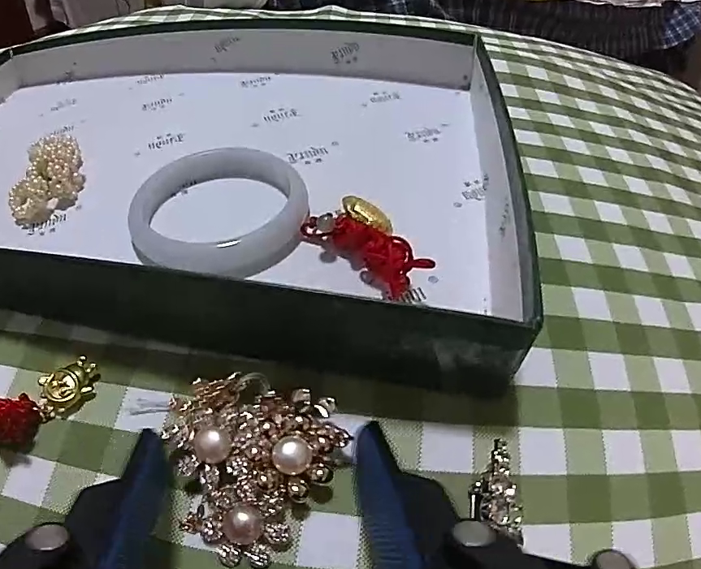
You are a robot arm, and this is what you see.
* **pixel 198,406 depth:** 4.9 in.
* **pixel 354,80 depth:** 10.9 in.
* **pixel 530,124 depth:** 10.1 in.
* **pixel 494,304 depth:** 6.3 in.
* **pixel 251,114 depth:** 9.7 in.
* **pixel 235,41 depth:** 10.8 in.
